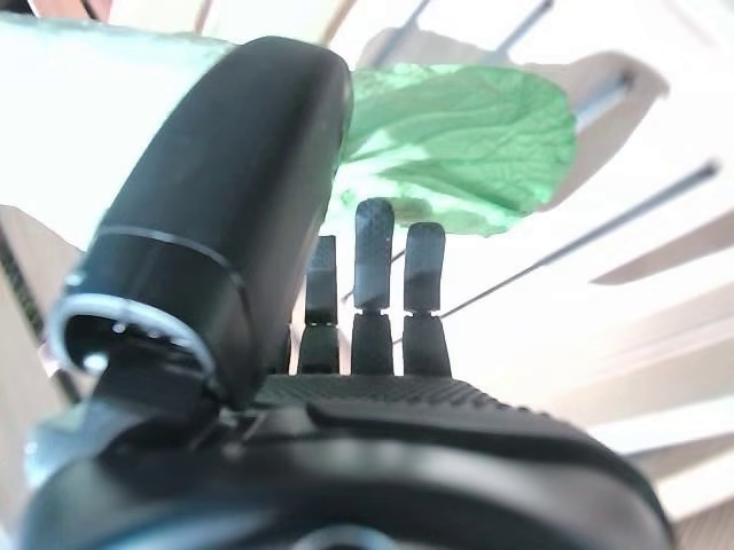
Query: Let me know the depth of the spot at column 283, row 273. Use millimetres. Leave out the unit.
Result: 62
Query: Looking at this photo, what's the depth of the spot at column 200, row 24, in millimetres? Leave out the unit.
Result: 328
Query: What distance is the spot at column 502, row 265 from the camera at, in millimetres? Leave out the unit.
Result: 290
